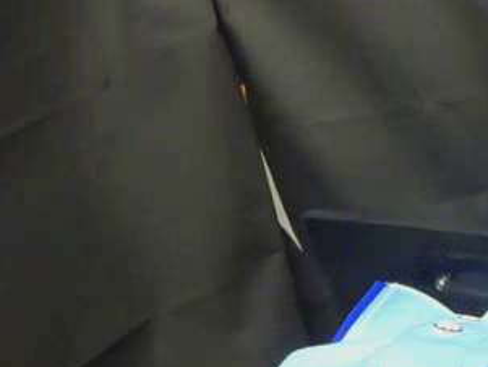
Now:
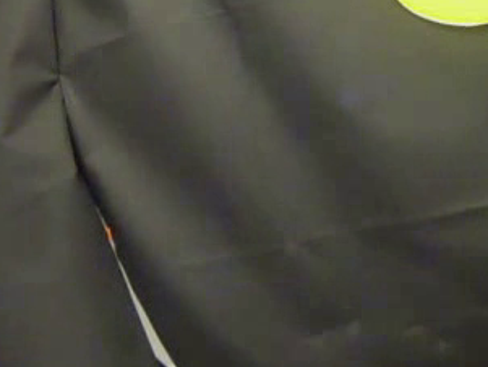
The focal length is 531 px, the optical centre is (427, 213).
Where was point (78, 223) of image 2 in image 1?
[211, 79]
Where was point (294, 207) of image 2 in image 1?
[437, 70]
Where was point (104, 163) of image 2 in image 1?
[244, 19]
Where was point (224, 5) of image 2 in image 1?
out of view
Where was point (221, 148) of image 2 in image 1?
[367, 10]
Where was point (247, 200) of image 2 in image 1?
[390, 62]
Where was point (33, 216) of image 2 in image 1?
[165, 70]
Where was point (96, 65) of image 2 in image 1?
out of view
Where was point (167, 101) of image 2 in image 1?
out of view
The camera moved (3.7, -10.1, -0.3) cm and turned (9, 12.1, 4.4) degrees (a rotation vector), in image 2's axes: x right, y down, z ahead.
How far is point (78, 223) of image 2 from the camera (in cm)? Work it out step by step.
In image 1: (211, 79)
Lens distortion: too large to triangulate
Depth ≈ 64.7 cm
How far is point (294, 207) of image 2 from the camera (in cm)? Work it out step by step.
In image 1: (437, 70)
Lens distortion: too large to triangulate
Depth ≈ 75.8 cm
